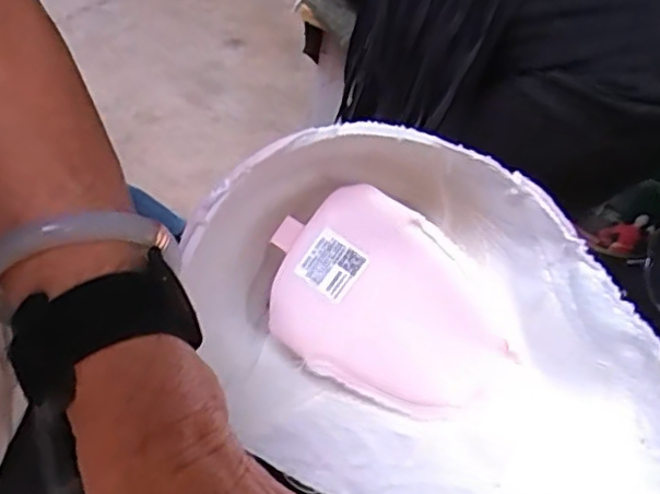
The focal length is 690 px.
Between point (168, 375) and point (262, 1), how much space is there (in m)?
1.16

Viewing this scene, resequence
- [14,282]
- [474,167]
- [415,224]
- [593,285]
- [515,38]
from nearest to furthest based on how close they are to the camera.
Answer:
1. [14,282]
2. [593,285]
3. [474,167]
4. [415,224]
5. [515,38]

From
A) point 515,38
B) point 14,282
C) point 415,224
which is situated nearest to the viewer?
point 14,282

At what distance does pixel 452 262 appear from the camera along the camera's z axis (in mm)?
294

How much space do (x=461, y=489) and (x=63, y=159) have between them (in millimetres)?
182

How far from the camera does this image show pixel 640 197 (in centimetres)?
69.4

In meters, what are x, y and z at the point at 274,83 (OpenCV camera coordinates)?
(-0.085, -0.251, 1.057)

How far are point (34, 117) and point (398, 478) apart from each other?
0.18 m

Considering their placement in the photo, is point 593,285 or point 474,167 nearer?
point 593,285

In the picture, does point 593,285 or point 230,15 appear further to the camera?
point 230,15

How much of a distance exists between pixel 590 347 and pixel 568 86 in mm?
368

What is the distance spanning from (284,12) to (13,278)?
3.597 feet

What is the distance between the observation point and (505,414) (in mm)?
272

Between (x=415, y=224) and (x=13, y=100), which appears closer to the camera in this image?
(x=13, y=100)

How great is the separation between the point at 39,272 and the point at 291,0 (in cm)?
113.2

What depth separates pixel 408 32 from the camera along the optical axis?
0.63 meters

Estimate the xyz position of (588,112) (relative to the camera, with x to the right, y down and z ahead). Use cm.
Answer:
(20.4, -10.7, 54.3)

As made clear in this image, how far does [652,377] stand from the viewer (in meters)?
0.24

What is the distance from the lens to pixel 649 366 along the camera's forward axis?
24.4cm

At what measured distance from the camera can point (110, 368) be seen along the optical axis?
0.20 metres

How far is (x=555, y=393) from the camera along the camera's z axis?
0.884 ft

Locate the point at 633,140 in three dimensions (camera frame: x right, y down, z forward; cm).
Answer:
(24.7, -8.7, 55.9)

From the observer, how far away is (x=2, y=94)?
224mm
